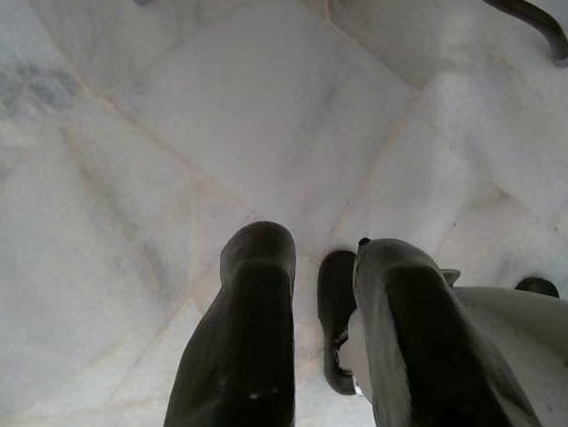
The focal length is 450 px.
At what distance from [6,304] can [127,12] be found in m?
0.462

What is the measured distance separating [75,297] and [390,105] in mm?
540

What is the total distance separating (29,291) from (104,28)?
0.400 m

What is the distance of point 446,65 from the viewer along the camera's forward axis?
26.56 inches

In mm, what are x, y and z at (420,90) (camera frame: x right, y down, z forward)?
(206, -186, 671)

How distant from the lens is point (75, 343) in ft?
2.121

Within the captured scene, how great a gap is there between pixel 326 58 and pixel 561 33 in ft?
1.070

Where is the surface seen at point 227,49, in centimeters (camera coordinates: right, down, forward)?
(-8.4, -24.4, 66.1)

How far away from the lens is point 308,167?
660mm

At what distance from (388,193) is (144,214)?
359mm

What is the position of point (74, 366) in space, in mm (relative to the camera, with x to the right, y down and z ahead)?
(-300, 219, 645)

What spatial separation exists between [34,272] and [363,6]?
0.626 meters

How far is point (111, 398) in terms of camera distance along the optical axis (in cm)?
64.5

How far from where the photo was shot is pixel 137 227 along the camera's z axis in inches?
25.66

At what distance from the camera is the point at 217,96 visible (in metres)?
0.659

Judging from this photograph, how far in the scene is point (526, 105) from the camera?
0.679m

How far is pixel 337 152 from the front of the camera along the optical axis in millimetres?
662

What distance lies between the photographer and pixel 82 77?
0.655 m
